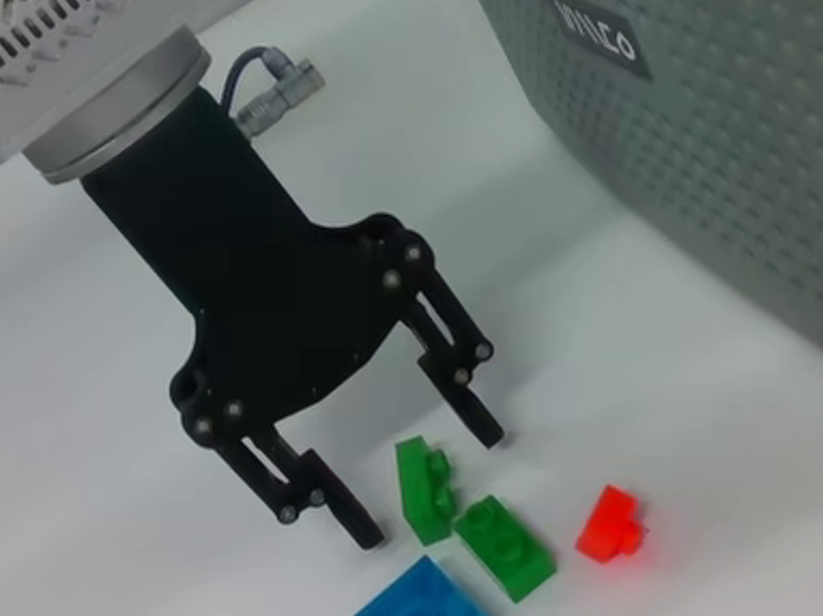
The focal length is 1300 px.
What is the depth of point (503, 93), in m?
0.578
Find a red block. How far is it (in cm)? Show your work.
Position in the image: (613, 533)
Opposite edges: (600, 562), (632, 496)
Apparent size = √((632 − 600)² + (562 − 496)²) = 73 px
Real size ≈ 2.0 cm
Distance = focal length × real size / apparent size = 1300 × 2.0 / 73 = 35.6 cm
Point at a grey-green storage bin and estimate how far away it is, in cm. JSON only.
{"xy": [804, 76], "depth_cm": 28.6}
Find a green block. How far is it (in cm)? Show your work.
Position in the image: (499, 541)
Opposite edges: (473, 507), (539, 586)
Apparent size = √((539 − 473)² + (586 − 507)²) = 103 px
Real size ≈ 3.2 cm
Distance = focal length × real size / apparent size = 1300 × 3.2 / 103 = 40.4 cm
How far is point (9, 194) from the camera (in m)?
0.737
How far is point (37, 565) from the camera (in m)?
0.481
